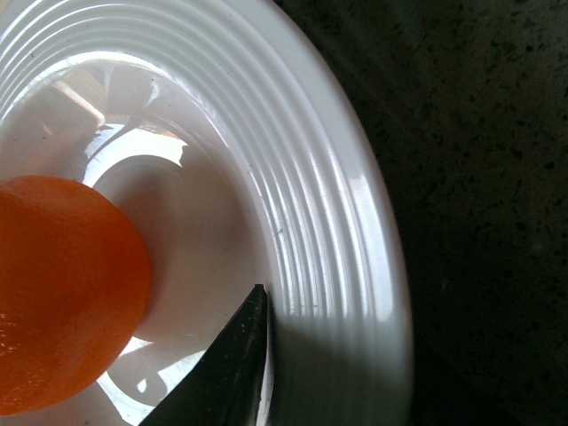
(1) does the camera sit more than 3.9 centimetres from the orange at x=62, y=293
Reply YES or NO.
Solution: YES
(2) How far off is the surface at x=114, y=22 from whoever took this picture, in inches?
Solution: That's 4.0 inches.
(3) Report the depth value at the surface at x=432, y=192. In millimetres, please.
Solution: It's about 93 millimetres away.
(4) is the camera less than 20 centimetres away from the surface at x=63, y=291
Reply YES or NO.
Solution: YES
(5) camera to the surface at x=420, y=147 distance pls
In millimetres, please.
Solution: Somewhere near 94 millimetres.
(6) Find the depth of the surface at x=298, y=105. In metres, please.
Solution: Estimated at 0.073 metres.
